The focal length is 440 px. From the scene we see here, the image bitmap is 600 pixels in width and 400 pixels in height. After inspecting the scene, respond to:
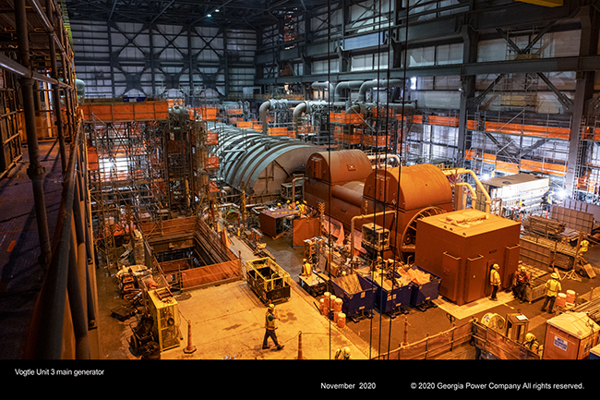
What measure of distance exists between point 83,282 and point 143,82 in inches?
1852

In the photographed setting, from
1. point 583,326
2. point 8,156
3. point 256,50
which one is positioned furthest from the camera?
point 256,50

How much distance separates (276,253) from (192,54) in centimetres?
3635

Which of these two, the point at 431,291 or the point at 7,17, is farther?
the point at 431,291

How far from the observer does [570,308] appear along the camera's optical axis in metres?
12.2

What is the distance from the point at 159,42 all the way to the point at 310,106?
2154 centimetres

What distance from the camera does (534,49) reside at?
22.7 metres

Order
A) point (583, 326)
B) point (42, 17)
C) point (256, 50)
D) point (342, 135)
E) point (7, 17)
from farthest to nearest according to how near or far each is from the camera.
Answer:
point (256, 50) → point (342, 135) → point (583, 326) → point (7, 17) → point (42, 17)

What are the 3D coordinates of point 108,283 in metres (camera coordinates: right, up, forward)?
(-6.33, -2.75, 14.39)

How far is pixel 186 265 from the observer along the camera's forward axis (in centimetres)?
1861

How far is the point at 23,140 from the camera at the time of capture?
45.6ft

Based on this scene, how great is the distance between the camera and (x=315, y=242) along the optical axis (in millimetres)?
16266

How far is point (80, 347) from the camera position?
2045mm

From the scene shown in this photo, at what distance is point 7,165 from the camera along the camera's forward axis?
749 cm

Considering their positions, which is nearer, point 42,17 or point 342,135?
point 42,17

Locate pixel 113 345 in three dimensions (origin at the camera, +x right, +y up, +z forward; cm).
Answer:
(-453, -353, 1055)

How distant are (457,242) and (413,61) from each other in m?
22.0

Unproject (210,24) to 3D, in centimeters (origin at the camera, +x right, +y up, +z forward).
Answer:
(-974, 1918, 4762)

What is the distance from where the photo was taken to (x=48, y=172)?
6.64 m

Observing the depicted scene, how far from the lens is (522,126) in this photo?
2312cm

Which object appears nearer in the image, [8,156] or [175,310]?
[8,156]

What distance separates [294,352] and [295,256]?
7.50 m

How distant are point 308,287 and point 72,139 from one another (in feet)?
30.1
